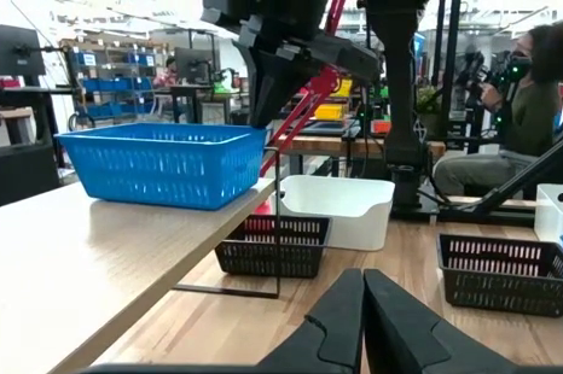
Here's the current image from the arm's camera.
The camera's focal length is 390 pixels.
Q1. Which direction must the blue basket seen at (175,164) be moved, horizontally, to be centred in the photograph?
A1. Right

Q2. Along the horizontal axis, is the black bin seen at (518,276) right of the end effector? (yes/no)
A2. Yes

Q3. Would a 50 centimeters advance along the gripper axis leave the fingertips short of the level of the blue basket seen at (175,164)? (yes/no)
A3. No

